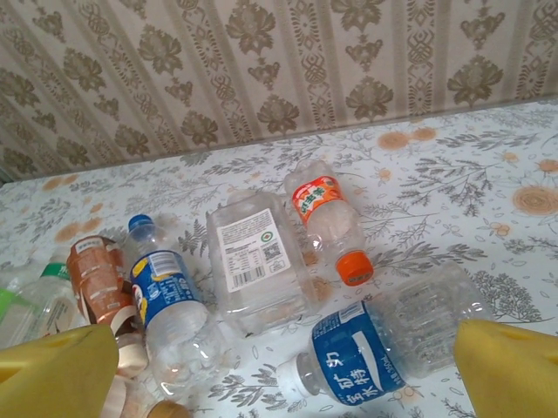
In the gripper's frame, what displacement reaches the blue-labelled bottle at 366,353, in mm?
In the end effector's own frame, reaching the blue-labelled bottle at 366,353 takes a move of 57 mm to the right, 112 mm down and 95 mm forward.

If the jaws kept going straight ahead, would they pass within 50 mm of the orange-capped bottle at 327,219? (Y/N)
N.

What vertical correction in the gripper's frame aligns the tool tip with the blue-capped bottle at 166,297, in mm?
The TCP, moving up or down in the gripper frame to center on the blue-capped bottle at 166,297, needs to go 130 mm down.

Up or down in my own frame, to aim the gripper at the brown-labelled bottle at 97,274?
For pointing at the brown-labelled bottle at 97,274, the required vertical shift in the gripper's frame is down.

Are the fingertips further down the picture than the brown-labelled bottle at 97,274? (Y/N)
Y.

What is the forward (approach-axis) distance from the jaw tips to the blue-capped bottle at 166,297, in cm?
Close to 17.5 cm.

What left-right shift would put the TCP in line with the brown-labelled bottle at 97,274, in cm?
Best guess: 19.3 cm to the left.

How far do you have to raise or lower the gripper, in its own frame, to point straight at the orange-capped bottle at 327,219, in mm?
The up/down move of the end effector in its own frame that lines it up with the orange-capped bottle at 327,219 is 74 mm down.

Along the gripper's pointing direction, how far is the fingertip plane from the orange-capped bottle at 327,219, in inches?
8.6 in.

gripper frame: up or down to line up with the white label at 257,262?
For pointing at the white label at 257,262, the required vertical shift in the end effector's frame is down.

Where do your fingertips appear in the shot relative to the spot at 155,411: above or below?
The fingertips appear above the spot at 155,411 in the shot.

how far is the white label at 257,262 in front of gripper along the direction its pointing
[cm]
19.6 cm.

